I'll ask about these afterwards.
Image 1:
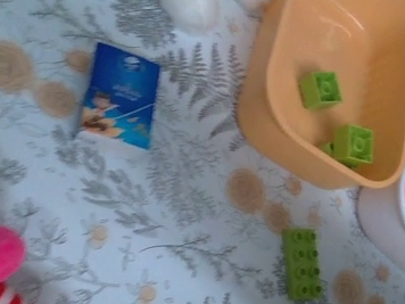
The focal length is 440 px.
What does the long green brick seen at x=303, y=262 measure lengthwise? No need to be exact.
6cm
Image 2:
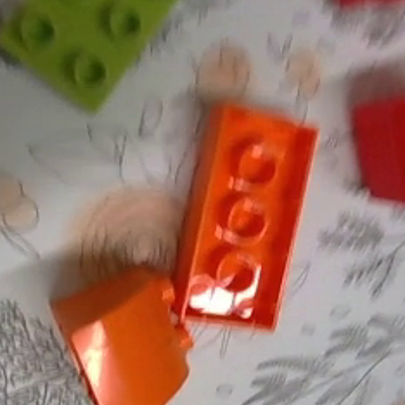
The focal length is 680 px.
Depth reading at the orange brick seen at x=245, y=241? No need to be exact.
20cm
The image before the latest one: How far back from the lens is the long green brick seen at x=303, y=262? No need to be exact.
40cm
